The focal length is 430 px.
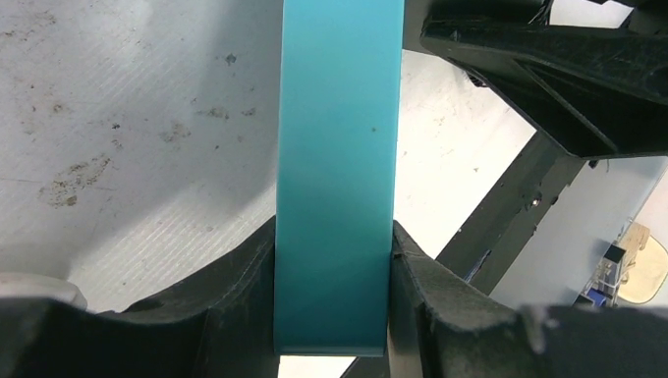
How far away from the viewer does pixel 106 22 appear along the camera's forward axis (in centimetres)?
12.6

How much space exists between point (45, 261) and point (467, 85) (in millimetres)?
230

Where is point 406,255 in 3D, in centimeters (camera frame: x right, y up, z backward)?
(1.8, -1.6, -10.5)

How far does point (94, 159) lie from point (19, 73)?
3.2 cm

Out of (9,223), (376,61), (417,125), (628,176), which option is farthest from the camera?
(628,176)

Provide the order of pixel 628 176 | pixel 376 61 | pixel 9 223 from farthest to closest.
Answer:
pixel 628 176 → pixel 9 223 → pixel 376 61

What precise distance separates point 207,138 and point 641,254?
8.258 feet

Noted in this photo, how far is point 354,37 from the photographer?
0.349 feet

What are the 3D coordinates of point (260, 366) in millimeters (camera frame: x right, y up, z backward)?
(-17, -42, -103)

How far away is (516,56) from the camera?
0.432ft

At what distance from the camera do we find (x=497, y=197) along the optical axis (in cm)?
35.2

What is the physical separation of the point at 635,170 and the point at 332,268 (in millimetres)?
731

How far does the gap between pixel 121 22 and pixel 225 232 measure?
91 millimetres

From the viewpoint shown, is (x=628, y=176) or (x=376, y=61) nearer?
(x=376, y=61)

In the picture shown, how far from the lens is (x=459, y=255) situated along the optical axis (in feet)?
1.139

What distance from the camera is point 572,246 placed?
1.881 feet

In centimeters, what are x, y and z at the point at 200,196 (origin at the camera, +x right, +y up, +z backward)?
(-5.2, -0.3, -17.0)

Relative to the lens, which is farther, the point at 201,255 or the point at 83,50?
the point at 201,255

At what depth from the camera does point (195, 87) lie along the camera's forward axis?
151 millimetres

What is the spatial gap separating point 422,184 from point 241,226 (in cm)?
12.9

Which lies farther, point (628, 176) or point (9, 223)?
point (628, 176)

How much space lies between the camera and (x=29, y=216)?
13.4 centimetres

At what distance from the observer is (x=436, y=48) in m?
0.153
